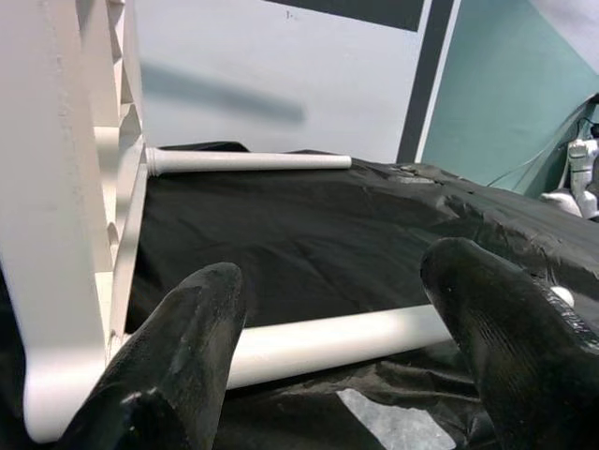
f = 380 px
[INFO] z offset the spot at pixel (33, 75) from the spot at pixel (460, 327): 0.03 meters.
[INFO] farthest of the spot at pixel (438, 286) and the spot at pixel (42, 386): The spot at pixel (42, 386).
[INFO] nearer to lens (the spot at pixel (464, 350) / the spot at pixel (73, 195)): The spot at pixel (464, 350).
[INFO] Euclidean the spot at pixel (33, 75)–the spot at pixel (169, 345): 0.10 meters.
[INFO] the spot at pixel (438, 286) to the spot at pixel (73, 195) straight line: 0.12 meters.
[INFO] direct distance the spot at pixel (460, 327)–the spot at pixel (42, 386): 0.16 meters.
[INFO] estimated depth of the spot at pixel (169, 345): 0.06 meters.
